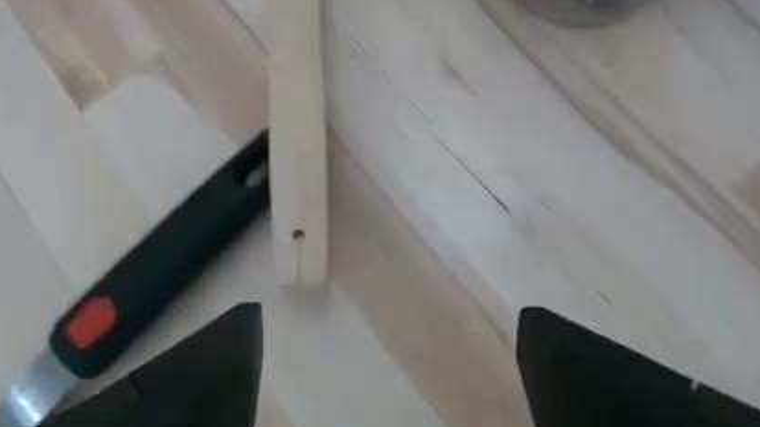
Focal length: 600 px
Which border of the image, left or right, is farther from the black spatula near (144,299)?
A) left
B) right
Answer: B
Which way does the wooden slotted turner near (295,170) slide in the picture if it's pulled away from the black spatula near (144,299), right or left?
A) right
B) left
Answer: A
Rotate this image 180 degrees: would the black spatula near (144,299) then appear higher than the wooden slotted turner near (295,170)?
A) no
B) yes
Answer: B
